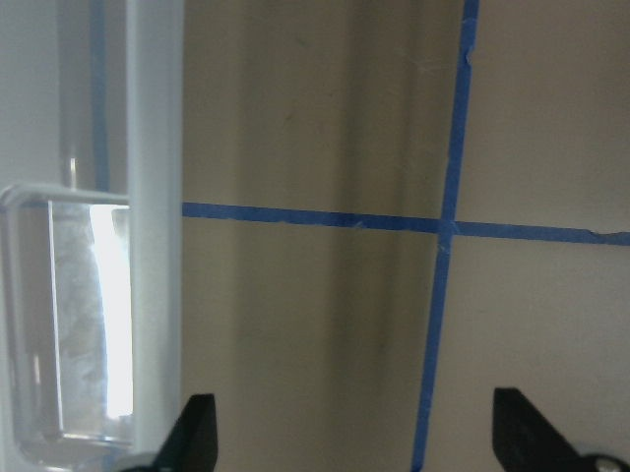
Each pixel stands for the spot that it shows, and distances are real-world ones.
est. distance the spot at pixel 527,105 to the spot at pixel 539,305 = 143mm
viewer distance to the spot at pixel 611,43 = 300mm
camera range to the spot at pixel 539,305 = 336mm
the spot at pixel 590,69 observed depth = 304mm
the spot at pixel 412,447 or the spot at pixel 527,105 in front = The spot at pixel 527,105
distance from camera to the spot at pixel 288,263 = 325mm
distance camera to the spot at pixel 396,294 = 331mm
